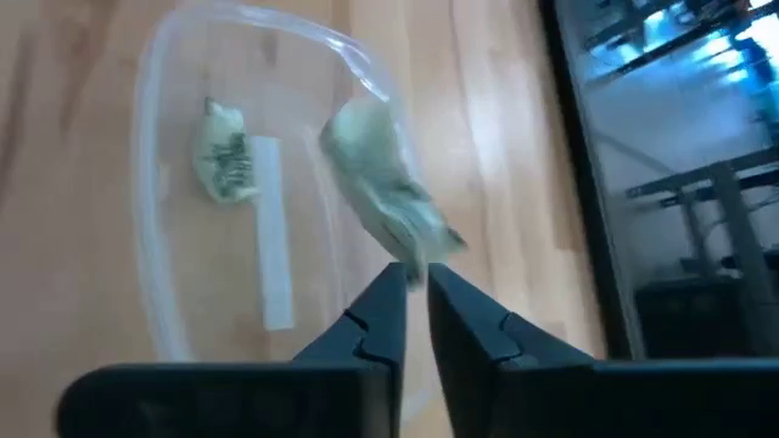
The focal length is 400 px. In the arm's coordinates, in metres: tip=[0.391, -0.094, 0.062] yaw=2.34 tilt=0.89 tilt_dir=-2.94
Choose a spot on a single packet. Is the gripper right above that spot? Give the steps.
Single packet: at (416, 258)
Where the gripper would land: (315, 312)
Error right in the picture ≈ -0.004 m
Error up in the picture ≈ 0.007 m
Picture right, in the arm's axes = (cos(yaw), sin(yaw)) = (cos(2.34), sin(2.34)) = (-0.696, 0.718)
Picture up, in the arm's axes = (-sin(yaw), cos(yaw)) = (-0.718, -0.696)
Move = error right · picture right + error up · picture up = -0.004 · (-0.696, 0.718) + 0.007 · (-0.718, -0.696) = (-0.002, -0.008) m
Target = tip + move = (0.391, -0.094) + (-0.002, -0.008) = (0.389, -0.102) m
Distance to move = √((-0.002)² + (-0.008)²) = 0.008 m
Lined up (within 0.02 m)? 0.008 < 0.02, so yes
